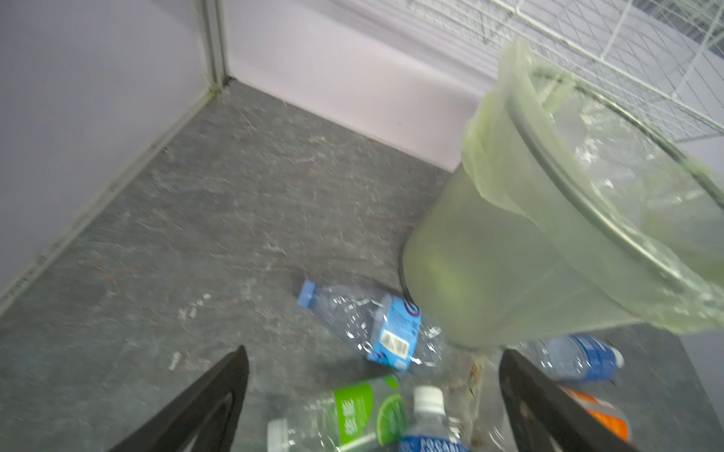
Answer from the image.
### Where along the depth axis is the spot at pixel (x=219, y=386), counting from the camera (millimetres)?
Depth: 79 mm.

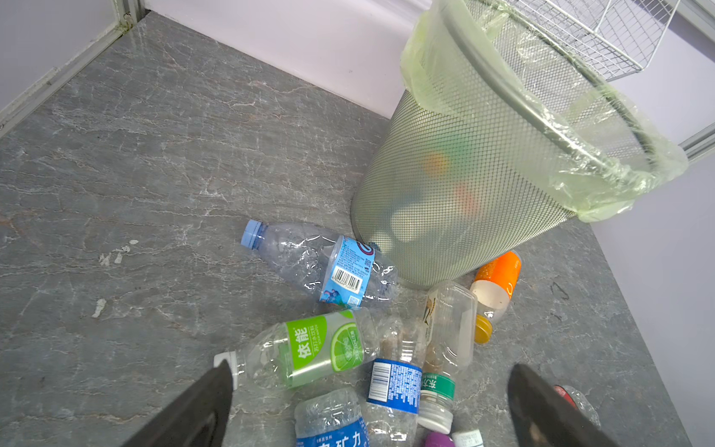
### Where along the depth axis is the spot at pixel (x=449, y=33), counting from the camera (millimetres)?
Depth: 228 mm.

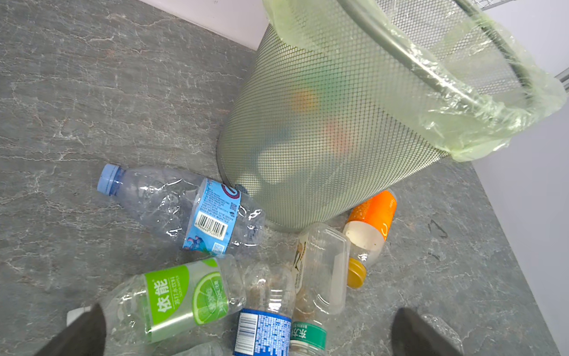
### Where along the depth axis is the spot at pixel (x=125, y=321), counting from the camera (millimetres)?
Depth: 247 mm.

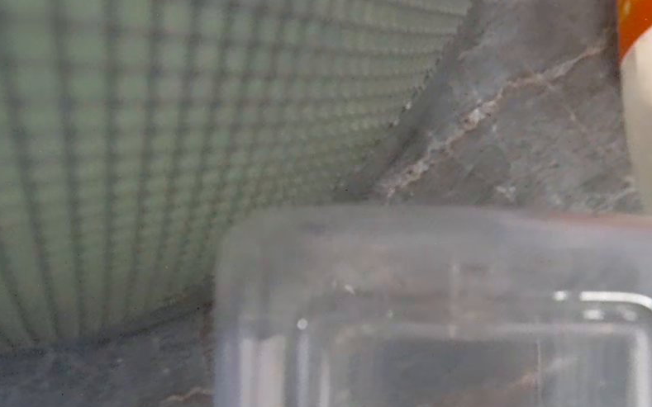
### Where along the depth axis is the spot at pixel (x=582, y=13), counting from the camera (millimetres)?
Depth: 123 mm.

